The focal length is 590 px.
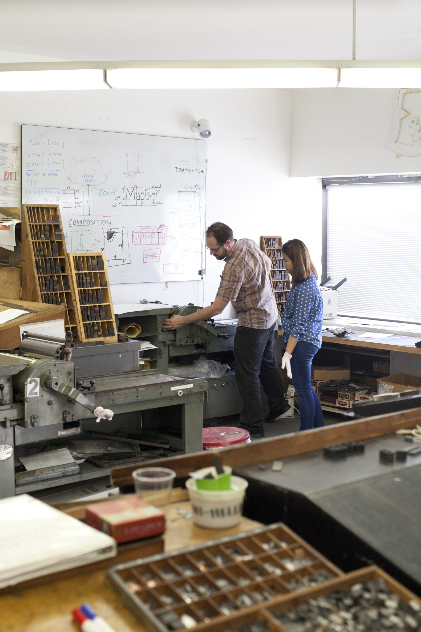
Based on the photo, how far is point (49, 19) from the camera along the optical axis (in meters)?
3.68

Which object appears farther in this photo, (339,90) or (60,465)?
(339,90)

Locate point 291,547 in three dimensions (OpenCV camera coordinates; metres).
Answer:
(0.15, 0.43, 1.09)

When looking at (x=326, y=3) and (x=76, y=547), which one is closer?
(x=76, y=547)

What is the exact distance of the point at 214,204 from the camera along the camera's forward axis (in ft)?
17.2

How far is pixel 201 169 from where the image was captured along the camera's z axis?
201 inches

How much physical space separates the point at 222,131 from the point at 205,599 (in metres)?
4.79

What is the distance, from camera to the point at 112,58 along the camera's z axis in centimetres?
455

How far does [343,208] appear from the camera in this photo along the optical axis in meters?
5.80

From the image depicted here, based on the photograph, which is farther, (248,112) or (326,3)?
(248,112)

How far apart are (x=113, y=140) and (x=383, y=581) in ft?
13.5

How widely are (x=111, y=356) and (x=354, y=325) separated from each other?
2854 mm

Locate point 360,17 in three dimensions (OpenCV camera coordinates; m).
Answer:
(0.93, -1.85, 3.64)

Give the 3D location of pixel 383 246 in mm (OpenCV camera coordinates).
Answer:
(1595, -637, 5414)

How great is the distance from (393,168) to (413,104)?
1.76 feet

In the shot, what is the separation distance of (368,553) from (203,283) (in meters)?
4.27

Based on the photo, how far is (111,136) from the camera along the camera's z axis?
4.54 metres

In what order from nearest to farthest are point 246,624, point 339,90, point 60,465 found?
point 246,624 < point 60,465 < point 339,90

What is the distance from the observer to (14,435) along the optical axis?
7.75 ft

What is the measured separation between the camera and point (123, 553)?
1.09 m

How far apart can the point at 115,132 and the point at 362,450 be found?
3731mm

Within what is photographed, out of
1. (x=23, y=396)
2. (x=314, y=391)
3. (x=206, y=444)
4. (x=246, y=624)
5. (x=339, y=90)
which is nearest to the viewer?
(x=246, y=624)

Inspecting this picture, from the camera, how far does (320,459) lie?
56.5 inches
